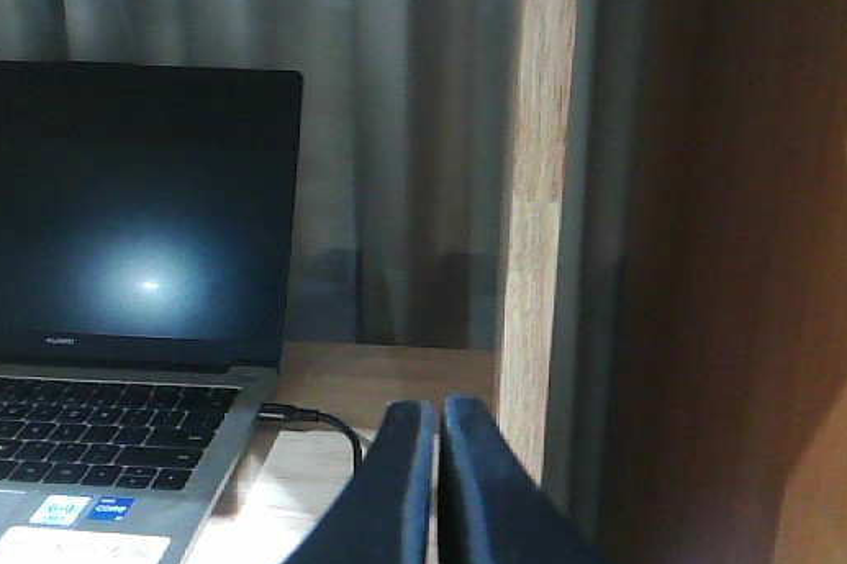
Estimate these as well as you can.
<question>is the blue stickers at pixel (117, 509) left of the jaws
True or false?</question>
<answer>true</answer>
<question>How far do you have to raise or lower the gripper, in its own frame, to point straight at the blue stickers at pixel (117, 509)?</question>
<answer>19.3 cm down.</answer>
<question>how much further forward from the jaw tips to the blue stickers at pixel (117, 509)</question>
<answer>23.4 cm.</answer>
